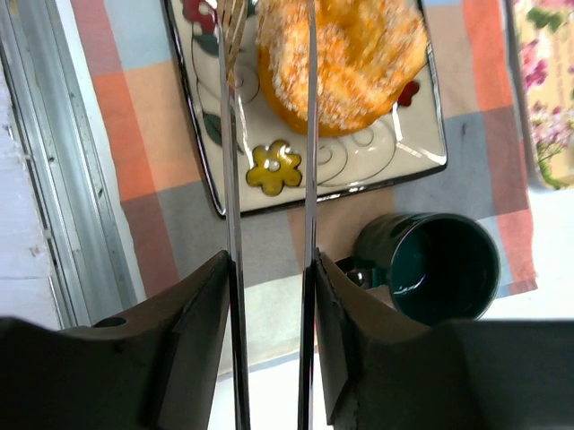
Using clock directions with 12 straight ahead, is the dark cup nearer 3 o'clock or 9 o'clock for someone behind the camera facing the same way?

3 o'clock

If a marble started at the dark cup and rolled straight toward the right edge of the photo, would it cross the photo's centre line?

no

